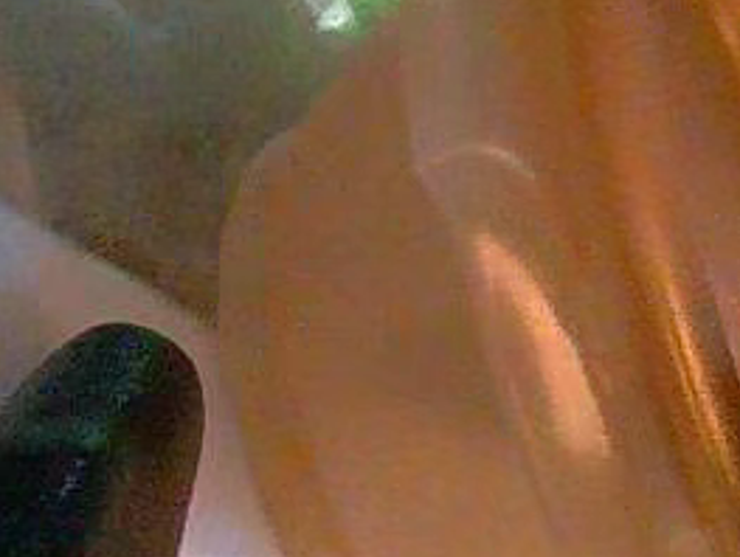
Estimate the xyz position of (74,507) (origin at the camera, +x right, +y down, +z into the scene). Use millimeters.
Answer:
(-18, 14, 71)

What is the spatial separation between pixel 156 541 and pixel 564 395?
0.033 metres

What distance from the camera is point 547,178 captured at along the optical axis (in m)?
0.093

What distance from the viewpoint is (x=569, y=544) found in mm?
94

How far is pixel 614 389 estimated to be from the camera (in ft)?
0.296

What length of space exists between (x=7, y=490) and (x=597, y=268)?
48 mm

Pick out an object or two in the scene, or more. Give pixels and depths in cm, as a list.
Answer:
- container (541, 322): 9.1 cm

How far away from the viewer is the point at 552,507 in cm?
9.3

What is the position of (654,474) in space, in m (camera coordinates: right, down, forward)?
(0.023, 0.016, 0.090)

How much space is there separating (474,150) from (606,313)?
17 mm

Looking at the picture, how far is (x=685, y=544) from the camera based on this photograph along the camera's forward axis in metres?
0.090

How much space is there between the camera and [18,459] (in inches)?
2.94

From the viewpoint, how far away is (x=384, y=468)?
0.419 feet

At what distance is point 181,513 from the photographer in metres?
0.094
